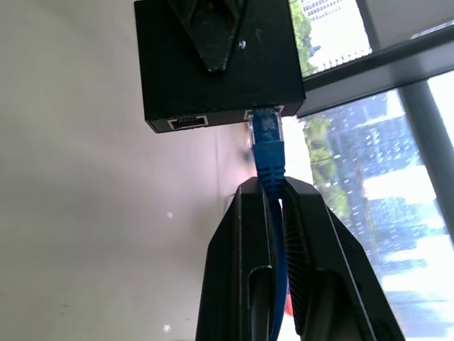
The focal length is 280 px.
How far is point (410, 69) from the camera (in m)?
0.812
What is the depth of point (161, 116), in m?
0.095
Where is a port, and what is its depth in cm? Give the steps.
Position in the image: (196, 121)
Edge pixels: (169, 125), (207, 120)
Size in pixels = sqrt((207 - 169)**2 + (125 - 120)**2) = 38 px
Real size ~ 1.4 cm
Distance = focal length * real size / size in pixels = 280 * 1.4 / 38 = 10.3 cm
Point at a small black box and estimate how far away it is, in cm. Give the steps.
Position in the image: (186, 96)
Edge pixels: (140, 67), (297, 50)
Size in pixels = sqrt((297 - 140)**2 + (67 - 50)**2) = 158 px
Real size ~ 5.2 cm
Distance = focal length * real size / size in pixels = 280 * 5.2 / 158 = 9.2 cm
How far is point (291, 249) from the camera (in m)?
0.074
